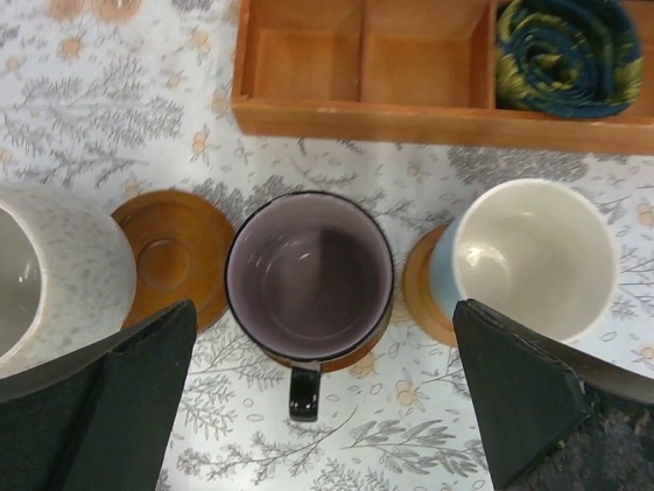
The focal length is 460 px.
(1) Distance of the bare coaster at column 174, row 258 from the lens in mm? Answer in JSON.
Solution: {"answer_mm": 327}
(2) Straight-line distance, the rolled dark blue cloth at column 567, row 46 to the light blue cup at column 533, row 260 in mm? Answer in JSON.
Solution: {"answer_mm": 150}
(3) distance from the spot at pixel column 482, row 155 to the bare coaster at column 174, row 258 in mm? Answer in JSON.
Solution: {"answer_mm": 239}
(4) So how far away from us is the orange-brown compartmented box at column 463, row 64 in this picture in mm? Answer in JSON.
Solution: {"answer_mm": 351}
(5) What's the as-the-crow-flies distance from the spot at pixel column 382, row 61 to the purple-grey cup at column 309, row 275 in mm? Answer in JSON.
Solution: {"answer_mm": 176}
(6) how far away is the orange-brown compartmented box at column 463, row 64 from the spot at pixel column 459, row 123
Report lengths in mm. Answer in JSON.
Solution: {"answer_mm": 75}
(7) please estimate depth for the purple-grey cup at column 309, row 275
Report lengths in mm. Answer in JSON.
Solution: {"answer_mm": 319}
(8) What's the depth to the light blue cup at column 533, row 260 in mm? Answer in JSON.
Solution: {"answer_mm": 287}
